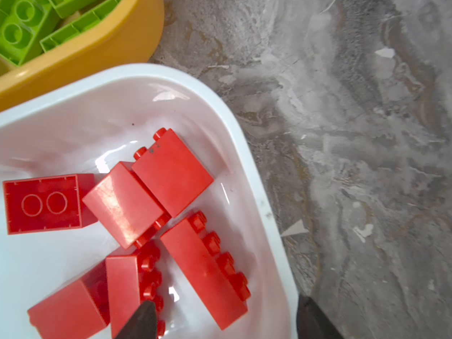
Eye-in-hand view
Between the yellow tray at (122, 40) and the image centre, which has the smaller pixel x-coordinate, the object or the centre?
Answer: the object
If this photo were flipped vertically, which side would the yellow tray at (122, 40) be on, right or left?
Answer: left
